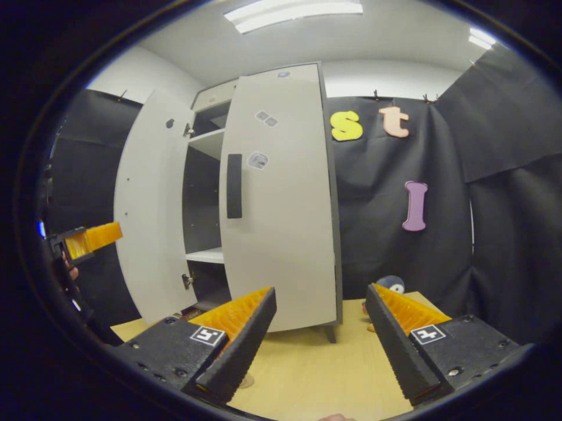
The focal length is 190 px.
> Report the depth difference of the spot at <397, 113> with respect to the spot at <211, 93>. Answer in inches.
8.5
> Report the depth difference of the spot at <198, 279> with respect to the spot at <297, 199>. Answer in inches.
8.0
> Report the depth difference of the spot at <473, 258> with respect to the spot at <256, 213>. Answer in inches.
5.8
> Find the depth of the spot at <463, 131>. Answer in inches.
20.5
> What's the length of the vector from the spot at <463, 131> to the spot at <256, 213>, in inches?
42.8
> Estimate the real-world distance between the spot at <297, 199> and the spot at <397, 113>. Answer in inches.
37.8
